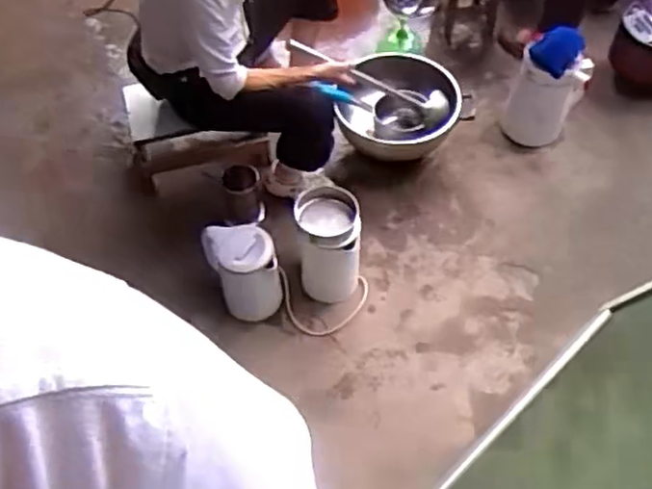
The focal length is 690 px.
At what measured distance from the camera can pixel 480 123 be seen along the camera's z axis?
2193mm

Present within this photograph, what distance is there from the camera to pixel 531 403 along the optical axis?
1.645 metres

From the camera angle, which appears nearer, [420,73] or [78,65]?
[420,73]

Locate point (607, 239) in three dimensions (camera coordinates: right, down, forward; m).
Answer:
(0.769, -0.014, 1.876)

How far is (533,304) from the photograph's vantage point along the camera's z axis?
1872 mm

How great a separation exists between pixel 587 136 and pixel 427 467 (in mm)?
1247

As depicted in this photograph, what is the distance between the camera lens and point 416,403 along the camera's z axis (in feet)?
5.386

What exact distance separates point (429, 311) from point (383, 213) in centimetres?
33.8

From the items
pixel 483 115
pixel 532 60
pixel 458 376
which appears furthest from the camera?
pixel 483 115

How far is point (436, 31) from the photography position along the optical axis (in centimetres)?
244.1

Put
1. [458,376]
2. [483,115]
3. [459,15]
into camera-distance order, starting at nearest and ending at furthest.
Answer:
[458,376], [483,115], [459,15]

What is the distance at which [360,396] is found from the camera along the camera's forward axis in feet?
5.446

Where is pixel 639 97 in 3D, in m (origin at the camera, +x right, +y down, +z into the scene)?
(1.082, -0.506, 2.363)

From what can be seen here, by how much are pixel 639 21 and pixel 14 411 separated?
2386mm

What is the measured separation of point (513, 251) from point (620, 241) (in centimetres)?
28.6

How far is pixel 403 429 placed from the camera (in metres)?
1.605

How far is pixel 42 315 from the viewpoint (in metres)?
0.209

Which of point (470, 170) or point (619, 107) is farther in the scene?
point (619, 107)

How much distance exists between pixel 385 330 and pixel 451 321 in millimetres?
170

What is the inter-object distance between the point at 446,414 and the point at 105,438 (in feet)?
4.960

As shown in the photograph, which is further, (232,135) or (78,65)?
(78,65)

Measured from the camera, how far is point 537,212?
1967 millimetres

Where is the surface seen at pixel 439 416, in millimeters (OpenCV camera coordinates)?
(268, 405, 1615)
